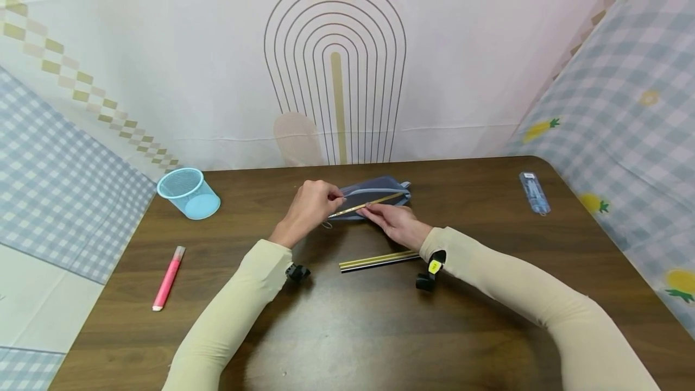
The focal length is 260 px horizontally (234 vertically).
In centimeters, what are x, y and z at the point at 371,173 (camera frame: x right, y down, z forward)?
(6.9, -6.4, 67.2)

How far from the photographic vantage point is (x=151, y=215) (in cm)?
60.1

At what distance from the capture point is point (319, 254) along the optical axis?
525 mm

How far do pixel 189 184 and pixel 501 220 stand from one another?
2.208 ft

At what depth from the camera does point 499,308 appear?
43.8 cm

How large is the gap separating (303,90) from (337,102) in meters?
0.072

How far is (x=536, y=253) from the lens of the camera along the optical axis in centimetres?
51.3

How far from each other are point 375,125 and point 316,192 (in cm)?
25.1

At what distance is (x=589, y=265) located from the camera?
1.611 feet

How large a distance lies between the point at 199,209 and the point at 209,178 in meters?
0.123

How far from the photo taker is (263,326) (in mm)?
442

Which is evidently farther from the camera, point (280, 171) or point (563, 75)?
point (280, 171)

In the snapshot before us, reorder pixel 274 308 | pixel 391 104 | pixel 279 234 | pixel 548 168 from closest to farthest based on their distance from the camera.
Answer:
pixel 279 234 → pixel 274 308 → pixel 391 104 → pixel 548 168

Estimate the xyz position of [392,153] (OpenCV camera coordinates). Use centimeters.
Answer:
(12.2, -11.9, 66.6)

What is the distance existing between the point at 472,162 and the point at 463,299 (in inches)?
15.38

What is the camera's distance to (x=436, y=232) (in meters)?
0.416

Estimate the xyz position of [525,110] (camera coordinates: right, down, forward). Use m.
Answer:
(0.393, -0.207, 0.564)

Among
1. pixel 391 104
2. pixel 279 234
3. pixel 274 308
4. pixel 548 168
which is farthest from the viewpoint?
pixel 548 168

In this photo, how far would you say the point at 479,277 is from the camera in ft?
1.228

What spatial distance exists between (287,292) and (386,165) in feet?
1.389

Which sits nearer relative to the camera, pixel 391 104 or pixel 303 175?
pixel 391 104

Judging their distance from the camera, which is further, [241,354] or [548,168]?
[548,168]

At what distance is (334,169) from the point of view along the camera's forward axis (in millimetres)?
681
